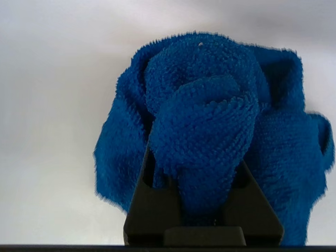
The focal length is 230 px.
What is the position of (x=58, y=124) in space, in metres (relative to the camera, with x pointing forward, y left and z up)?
(0.174, 0.084, 0.001)

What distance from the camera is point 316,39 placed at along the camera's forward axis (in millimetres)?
177

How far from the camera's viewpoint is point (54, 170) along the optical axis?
0.178 metres

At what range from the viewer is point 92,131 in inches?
7.21

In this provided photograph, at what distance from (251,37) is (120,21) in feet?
0.348

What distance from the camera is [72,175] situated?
18.2 cm

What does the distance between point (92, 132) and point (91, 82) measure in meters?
0.040

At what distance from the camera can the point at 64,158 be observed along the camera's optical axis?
0.179 m

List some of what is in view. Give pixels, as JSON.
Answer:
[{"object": "towel", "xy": [208, 115]}]

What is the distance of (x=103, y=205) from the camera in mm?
192

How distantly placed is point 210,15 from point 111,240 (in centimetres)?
20.3

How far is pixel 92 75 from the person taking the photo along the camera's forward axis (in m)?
0.178

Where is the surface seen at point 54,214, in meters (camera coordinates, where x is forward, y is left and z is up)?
(0.182, 0.092, -0.072)

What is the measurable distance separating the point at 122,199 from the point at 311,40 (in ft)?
0.601

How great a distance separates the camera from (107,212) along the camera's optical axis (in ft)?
0.635
